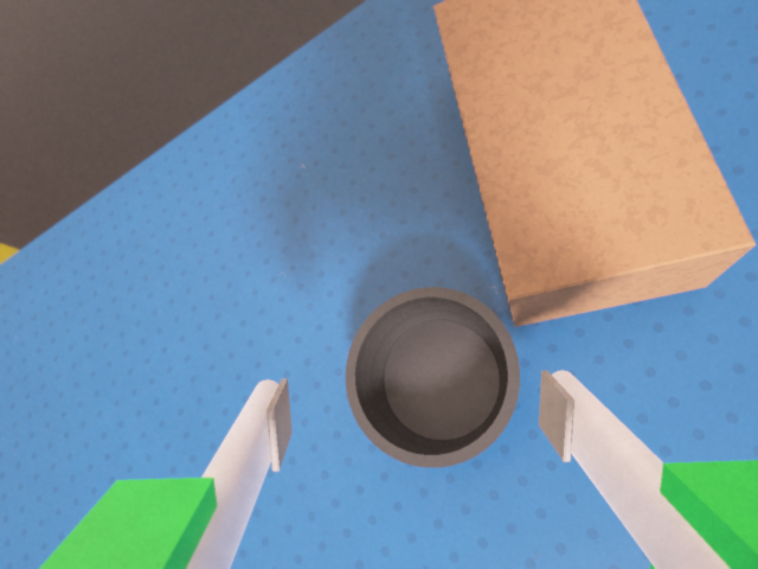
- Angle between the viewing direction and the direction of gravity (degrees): 26
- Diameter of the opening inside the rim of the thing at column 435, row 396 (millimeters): 58
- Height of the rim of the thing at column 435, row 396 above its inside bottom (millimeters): 23
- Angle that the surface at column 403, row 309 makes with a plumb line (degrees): 8
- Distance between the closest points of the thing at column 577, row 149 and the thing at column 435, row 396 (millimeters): 5
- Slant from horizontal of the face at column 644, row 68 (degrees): 0
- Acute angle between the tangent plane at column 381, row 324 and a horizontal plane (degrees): 82
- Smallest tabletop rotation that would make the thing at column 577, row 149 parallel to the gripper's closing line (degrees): 83
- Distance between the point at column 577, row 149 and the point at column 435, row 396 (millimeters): 108
